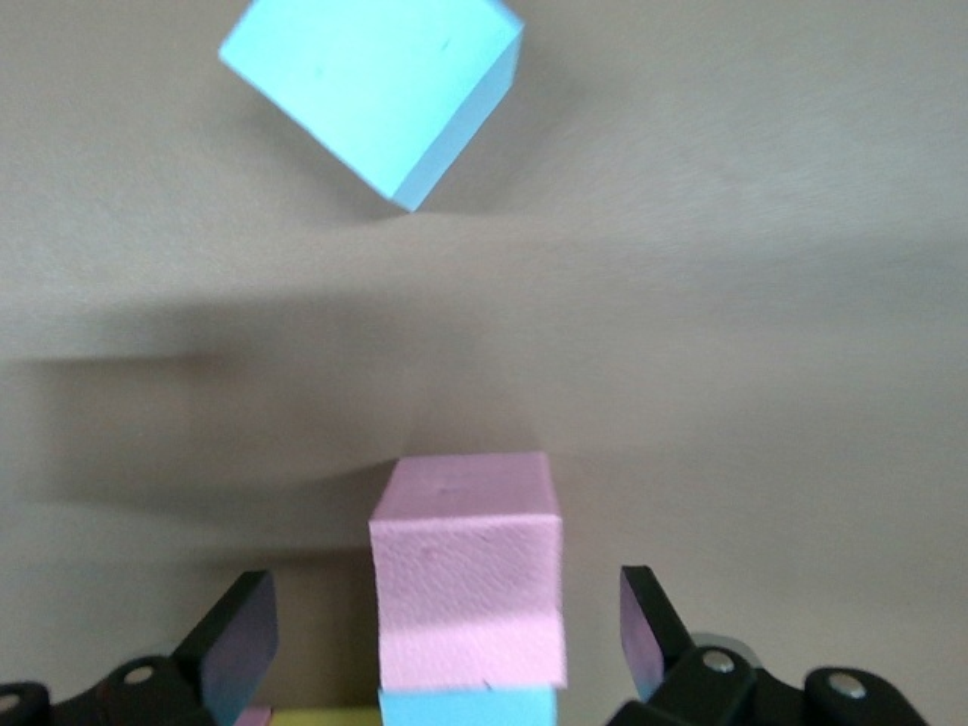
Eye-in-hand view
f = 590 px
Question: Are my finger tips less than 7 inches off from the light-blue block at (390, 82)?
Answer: Yes

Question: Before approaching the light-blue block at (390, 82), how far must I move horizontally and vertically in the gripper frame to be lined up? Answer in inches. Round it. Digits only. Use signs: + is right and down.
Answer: -1, -5

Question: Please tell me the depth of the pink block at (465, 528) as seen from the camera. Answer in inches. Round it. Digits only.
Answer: 7

